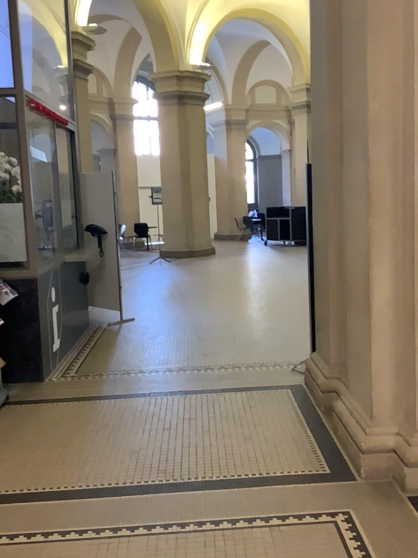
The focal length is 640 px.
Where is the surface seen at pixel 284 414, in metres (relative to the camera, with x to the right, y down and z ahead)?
(0.53, 0.95, 4.49)

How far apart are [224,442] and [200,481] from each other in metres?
0.55

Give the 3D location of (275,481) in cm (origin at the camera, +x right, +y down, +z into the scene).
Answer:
(36, 109, 349)

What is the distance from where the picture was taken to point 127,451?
3981 millimetres

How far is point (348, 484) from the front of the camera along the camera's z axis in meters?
3.42

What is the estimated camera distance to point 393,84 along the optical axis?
128 inches

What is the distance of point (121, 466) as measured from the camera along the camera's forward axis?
377 centimetres

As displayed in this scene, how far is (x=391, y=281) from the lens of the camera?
11.0 feet

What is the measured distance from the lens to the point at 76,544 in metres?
2.96

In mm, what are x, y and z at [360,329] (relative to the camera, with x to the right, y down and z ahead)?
(895, 300, 3771)

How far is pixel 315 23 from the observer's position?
403 centimetres

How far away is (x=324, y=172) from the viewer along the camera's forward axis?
178 inches

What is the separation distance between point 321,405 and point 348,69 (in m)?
2.22

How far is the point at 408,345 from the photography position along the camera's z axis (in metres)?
3.33
